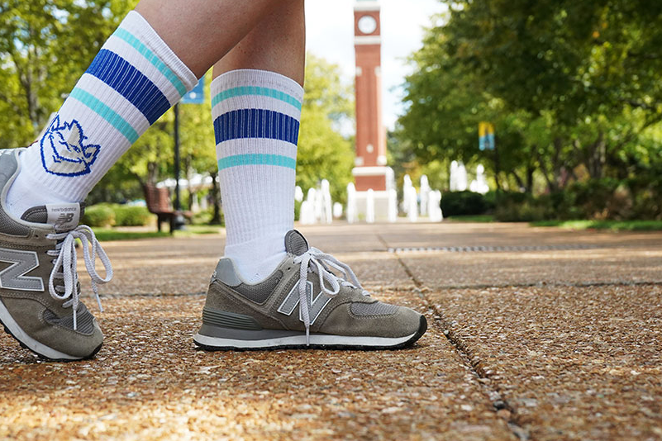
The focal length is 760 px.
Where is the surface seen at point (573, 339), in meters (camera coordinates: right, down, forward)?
(0.50, 0.24, 1.57)

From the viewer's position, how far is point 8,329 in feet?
4.51

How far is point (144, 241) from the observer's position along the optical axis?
9781 mm

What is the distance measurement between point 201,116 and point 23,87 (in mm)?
5633

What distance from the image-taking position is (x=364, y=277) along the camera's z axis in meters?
3.42

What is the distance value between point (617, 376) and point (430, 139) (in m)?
24.2

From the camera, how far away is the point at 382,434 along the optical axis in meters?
0.92

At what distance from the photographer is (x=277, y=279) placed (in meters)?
1.58

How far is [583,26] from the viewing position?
9.15 meters

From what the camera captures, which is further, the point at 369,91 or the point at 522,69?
the point at 369,91

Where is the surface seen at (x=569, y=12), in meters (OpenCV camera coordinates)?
(2.79, -2.43, 8.81)

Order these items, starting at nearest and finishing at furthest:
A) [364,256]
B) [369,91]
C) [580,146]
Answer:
1. [364,256]
2. [580,146]
3. [369,91]

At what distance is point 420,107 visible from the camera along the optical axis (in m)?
23.9

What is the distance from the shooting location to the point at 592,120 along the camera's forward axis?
15.3 metres

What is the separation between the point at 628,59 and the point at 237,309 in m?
11.3

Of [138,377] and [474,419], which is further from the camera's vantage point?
[138,377]

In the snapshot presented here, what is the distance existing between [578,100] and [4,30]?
9.31 metres

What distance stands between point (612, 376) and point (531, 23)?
357 inches

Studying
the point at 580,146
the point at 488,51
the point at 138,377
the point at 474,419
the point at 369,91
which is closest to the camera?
the point at 474,419

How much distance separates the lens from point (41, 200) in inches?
54.0

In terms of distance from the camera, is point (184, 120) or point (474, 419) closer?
point (474, 419)

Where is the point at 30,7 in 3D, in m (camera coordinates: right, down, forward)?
(-4.61, -3.27, 11.54)

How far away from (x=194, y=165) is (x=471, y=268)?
21865mm
